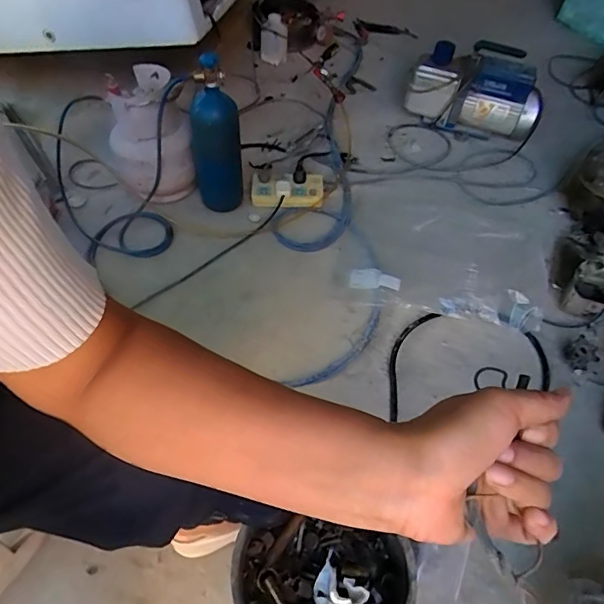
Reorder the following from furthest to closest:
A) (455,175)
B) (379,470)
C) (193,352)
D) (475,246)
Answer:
(455,175) → (475,246) → (193,352) → (379,470)

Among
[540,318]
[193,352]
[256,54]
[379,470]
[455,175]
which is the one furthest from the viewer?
[256,54]

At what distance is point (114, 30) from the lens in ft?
3.652

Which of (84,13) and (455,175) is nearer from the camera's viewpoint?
(84,13)

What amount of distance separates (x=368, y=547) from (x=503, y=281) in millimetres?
615

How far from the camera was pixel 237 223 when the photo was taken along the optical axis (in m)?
1.172

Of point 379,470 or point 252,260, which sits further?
point 252,260

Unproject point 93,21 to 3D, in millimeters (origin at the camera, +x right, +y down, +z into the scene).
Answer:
(-487, -655, 1101)

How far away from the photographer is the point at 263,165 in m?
1.296

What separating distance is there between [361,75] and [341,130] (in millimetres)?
392

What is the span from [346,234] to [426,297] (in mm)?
262

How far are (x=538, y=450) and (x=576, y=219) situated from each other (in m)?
1.118

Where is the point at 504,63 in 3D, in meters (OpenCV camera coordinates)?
(0.534, -0.629, 1.243)

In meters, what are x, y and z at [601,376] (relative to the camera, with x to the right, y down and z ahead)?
(0.599, 0.149, 0.944)

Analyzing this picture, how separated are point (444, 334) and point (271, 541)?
0.532 meters

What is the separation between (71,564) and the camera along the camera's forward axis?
70.7 cm

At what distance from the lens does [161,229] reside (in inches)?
44.01

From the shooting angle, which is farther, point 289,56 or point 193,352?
point 289,56

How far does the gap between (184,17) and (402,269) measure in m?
0.748

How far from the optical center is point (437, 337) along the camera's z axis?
38.67 inches

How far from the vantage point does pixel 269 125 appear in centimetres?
145.3

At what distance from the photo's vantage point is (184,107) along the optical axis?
1.138 meters

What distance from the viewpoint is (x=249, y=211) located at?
1194 millimetres
